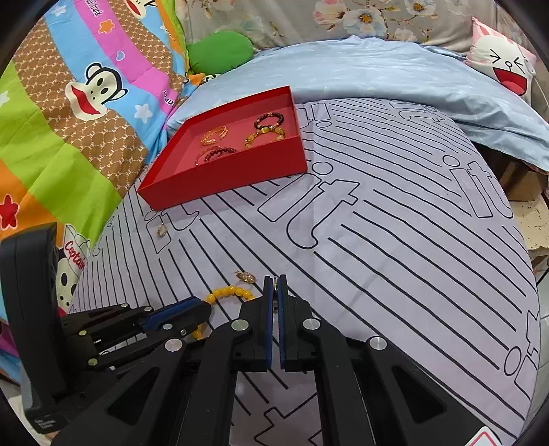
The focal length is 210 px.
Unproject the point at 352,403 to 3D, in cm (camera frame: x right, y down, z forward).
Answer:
(2.1, 4.6, 4.0)

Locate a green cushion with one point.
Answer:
(220, 48)

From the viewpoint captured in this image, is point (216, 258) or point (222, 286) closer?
point (222, 286)

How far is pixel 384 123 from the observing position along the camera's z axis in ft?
0.88

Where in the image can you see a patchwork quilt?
(69, 113)

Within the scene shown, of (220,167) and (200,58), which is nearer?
(220,167)

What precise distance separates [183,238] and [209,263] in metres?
0.06

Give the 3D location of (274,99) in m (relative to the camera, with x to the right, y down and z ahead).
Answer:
(-0.002, -0.265, 0.369)

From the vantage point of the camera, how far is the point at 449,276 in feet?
0.41

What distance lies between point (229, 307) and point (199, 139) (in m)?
0.38

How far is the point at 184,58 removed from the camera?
0.62 metres

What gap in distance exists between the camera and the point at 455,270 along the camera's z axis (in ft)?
0.42

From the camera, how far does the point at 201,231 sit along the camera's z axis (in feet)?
0.78

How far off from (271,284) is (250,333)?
0.04 metres

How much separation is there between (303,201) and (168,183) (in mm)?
175

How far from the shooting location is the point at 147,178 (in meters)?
0.28

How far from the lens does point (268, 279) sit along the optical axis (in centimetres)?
11.8

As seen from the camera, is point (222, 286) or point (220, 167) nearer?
point (222, 286)

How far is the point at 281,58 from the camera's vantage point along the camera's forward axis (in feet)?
2.15
